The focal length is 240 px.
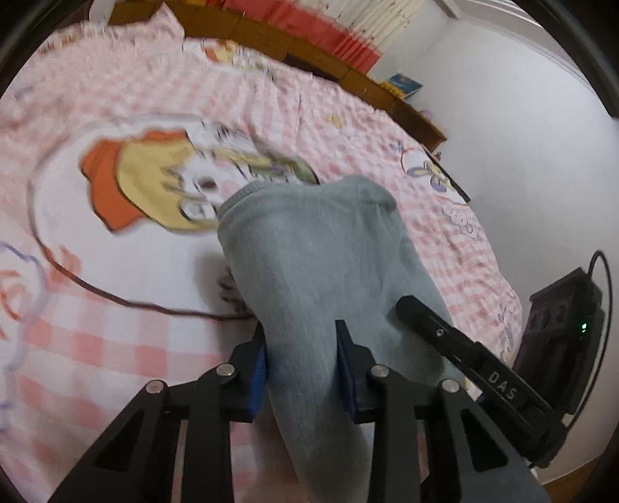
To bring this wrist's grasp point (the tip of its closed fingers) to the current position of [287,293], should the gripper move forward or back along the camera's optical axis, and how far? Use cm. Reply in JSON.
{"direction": "back", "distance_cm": 2.7}

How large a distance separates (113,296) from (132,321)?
0.062ft

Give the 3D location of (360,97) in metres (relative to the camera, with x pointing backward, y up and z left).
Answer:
(-1.844, 1.637, -0.596)

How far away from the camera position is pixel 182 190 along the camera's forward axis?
0.550ft

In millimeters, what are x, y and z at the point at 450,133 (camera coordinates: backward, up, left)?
(-1630, 1226, -1411)

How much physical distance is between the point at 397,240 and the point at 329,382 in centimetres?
12.8

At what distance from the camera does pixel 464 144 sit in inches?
60.16

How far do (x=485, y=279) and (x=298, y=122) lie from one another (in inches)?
20.58

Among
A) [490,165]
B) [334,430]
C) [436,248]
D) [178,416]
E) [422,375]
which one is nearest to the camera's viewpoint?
[178,416]

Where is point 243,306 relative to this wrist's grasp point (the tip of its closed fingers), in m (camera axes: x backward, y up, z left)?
(-0.013, 0.009, 0.035)

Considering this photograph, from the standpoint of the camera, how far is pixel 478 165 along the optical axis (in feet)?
4.72

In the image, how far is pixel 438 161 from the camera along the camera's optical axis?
176.2 centimetres

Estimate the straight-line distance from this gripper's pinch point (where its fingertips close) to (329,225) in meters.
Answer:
0.06

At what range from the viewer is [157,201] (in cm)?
15.2

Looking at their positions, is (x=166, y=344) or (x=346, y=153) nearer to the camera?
(x=166, y=344)

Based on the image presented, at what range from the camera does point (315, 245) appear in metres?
0.13

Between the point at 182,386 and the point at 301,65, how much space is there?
2.38 m

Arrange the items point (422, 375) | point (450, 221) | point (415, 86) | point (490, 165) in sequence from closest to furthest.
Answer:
point (422, 375)
point (450, 221)
point (490, 165)
point (415, 86)

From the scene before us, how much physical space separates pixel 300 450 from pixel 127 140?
0.28 metres

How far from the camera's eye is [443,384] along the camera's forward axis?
0.07 m

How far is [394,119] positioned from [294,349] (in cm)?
246.1

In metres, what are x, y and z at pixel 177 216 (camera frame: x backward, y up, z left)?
(-0.154, 0.035, 0.089)

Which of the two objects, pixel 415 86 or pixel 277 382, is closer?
pixel 277 382

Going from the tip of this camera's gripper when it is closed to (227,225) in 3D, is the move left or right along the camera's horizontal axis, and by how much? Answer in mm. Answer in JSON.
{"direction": "left", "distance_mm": 38}

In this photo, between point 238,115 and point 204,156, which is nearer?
point 204,156

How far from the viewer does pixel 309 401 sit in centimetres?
8.8

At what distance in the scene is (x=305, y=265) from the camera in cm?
11.7
